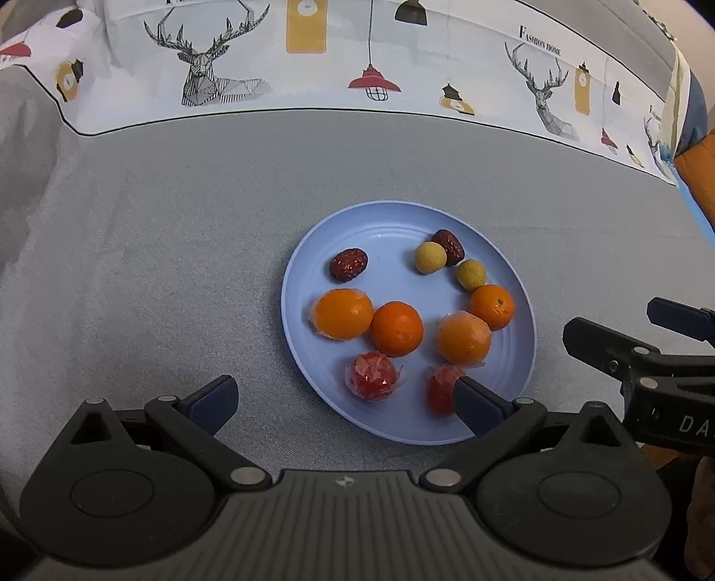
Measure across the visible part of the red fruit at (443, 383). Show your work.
Physical size ≈ 3.5 cm
Opposite edges: (435, 413), (450, 364)
Size in the image = √((450 - 435)² + (413 - 364)²) = 51 px
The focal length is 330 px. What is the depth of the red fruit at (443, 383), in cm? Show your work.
Depth = focal length · physical size / size in the image = 330 · 3.5 / 51 = 22.6 cm
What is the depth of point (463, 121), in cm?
43.2
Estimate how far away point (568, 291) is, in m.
0.303
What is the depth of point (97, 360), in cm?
19.1
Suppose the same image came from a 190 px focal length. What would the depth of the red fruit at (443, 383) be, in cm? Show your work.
Depth = focal length · physical size / size in the image = 190 · 3.5 / 51 = 13.0 cm
